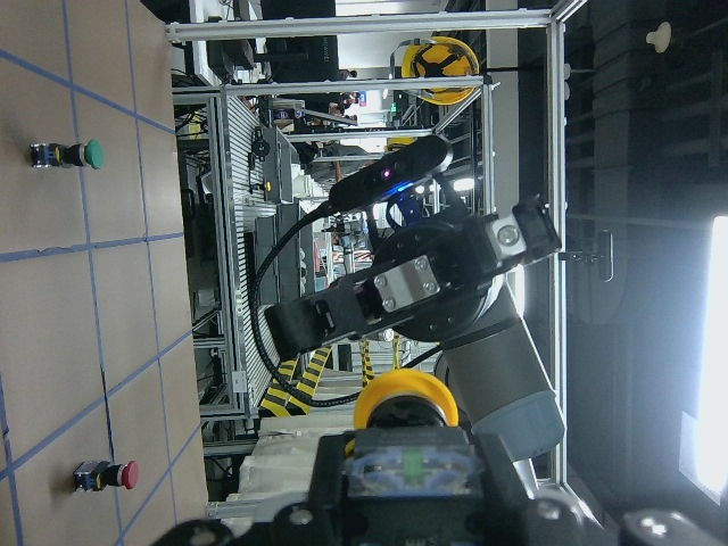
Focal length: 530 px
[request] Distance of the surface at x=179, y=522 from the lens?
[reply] 45.1 in
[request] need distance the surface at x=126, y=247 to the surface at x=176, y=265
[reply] 10.7 in
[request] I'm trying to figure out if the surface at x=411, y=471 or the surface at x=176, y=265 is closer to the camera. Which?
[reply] the surface at x=411, y=471
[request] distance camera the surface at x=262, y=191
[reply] 93.3 in
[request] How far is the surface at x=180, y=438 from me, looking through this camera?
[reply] 46.6 in
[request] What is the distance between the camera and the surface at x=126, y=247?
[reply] 37.7 in
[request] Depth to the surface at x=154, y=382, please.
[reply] 41.3 in
